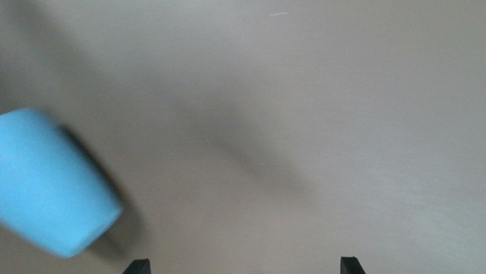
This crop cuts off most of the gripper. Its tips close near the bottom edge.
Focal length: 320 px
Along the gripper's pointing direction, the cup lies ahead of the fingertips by 7.9 cm.
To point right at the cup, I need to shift 14.5 cm to the left and 0.6 cm up.
